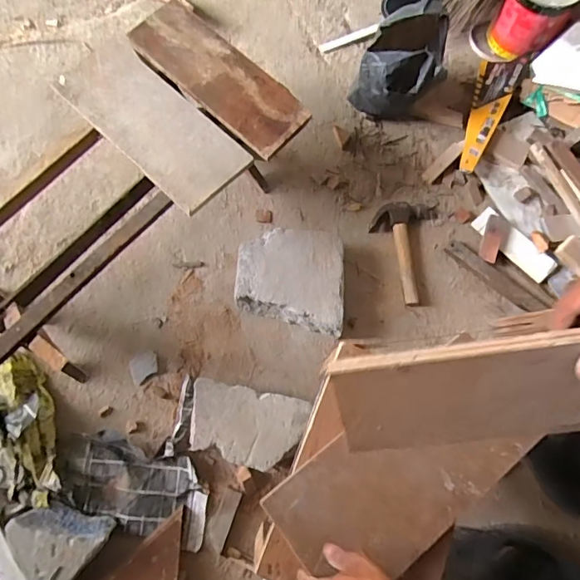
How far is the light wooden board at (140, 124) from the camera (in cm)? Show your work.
Endpoints: (82, 57), (222, 189)
Real span: about 32.5 cm
Span in the image = sqrt((222 - 82)^2 + (189 - 57)^2) = 192 px
Focal length: about 470 px
Distance = focal length * real span / span in the image = 470 * 32.5 / 192 = 79.6 cm
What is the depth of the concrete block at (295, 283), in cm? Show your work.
Endpoints: (312, 229), (312, 331)
Real span: about 19.5 cm
Span in the image = 331 - 229 = 102 px
Distance = focal length * real span / span in the image = 470 * 19.5 / 102 = 89.9 cm
